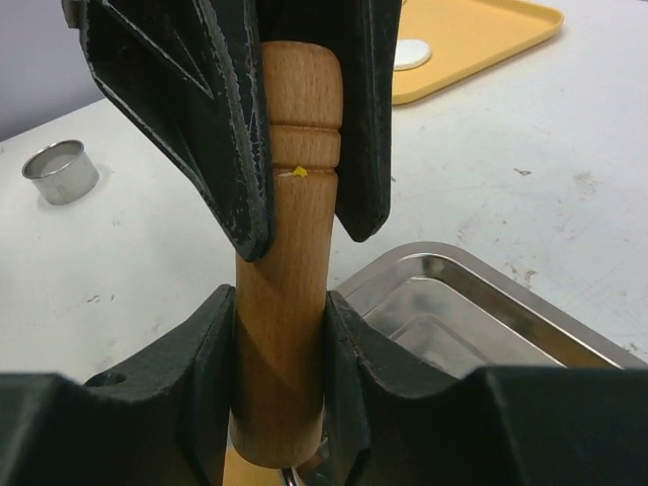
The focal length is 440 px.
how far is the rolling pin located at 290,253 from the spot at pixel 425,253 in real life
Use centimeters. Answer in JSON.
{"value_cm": 19}

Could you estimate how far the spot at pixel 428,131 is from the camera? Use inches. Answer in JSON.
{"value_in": 15}

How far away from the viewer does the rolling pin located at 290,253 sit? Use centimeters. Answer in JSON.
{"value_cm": 11}

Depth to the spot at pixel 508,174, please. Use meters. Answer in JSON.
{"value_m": 0.32}

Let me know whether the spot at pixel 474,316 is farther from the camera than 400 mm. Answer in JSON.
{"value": false}

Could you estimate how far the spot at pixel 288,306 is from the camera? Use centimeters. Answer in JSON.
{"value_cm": 11}

